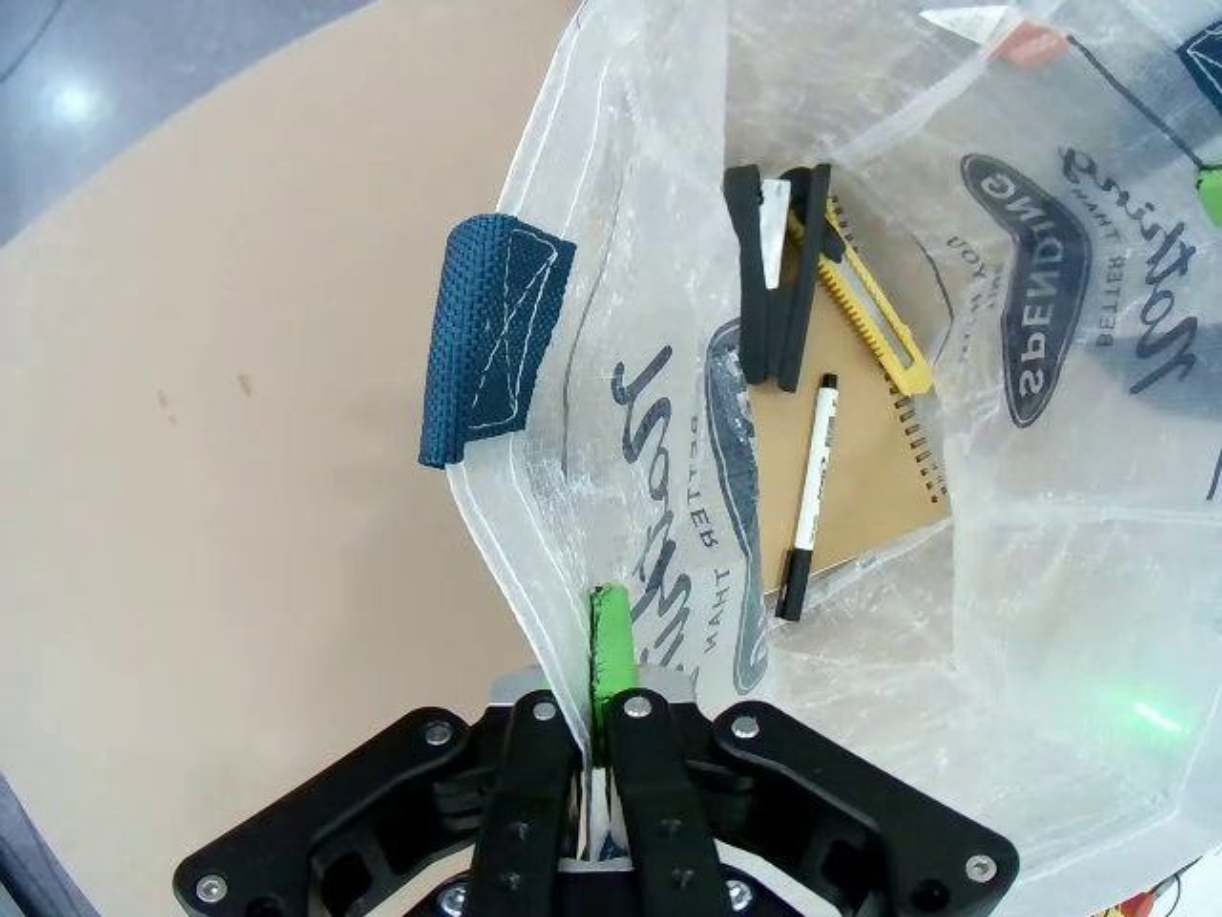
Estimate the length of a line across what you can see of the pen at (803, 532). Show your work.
Physical size ≈ 13.2 cm
Edges: (787, 620), (834, 374)
Apparent size = √((834 − 787)² + (620 − 374)²) = 250 px
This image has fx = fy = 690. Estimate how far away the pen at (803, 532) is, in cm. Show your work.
Depth = focal length × physical size ÷ apparent size = 690 × 13.2 ÷ 250 = 36.4 cm
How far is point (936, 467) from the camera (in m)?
0.357
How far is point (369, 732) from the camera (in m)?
0.370
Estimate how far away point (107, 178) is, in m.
0.333
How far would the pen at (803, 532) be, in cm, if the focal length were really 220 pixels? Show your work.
Depth = focal length × physical size ÷ apparent size = 220 × 13.2 ÷ 250 = 11.6 cm
